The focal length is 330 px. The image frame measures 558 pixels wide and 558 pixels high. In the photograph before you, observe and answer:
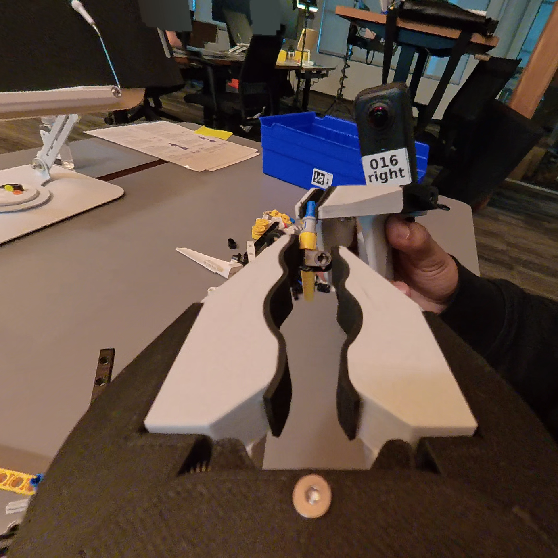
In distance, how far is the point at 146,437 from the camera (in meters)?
0.07

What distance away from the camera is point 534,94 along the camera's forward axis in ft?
6.98

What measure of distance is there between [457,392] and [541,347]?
287 millimetres

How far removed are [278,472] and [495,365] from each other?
305mm

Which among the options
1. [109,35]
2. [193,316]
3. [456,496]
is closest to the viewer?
[456,496]

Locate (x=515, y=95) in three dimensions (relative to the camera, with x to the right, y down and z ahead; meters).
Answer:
(1.769, -1.381, 2.205)

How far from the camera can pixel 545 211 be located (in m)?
2.95

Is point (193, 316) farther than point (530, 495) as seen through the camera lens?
Yes

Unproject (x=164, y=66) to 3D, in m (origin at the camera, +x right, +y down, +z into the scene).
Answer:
(-0.160, -0.306, 0.485)

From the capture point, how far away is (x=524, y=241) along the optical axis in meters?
2.30

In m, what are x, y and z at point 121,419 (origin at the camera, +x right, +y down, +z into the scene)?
(-0.031, 0.028, 0.070)

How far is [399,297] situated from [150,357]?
0.07 m

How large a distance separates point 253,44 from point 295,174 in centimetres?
198.6

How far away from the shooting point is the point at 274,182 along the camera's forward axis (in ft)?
2.07

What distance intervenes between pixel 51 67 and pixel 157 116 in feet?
9.75

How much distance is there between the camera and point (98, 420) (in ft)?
0.23

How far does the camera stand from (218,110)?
2429 millimetres

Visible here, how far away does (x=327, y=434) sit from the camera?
239mm

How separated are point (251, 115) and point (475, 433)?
9.427 ft

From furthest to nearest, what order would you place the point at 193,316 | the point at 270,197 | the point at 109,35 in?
the point at 270,197 → the point at 109,35 → the point at 193,316

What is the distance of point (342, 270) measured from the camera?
11.5 cm

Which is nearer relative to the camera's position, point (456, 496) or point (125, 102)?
point (456, 496)
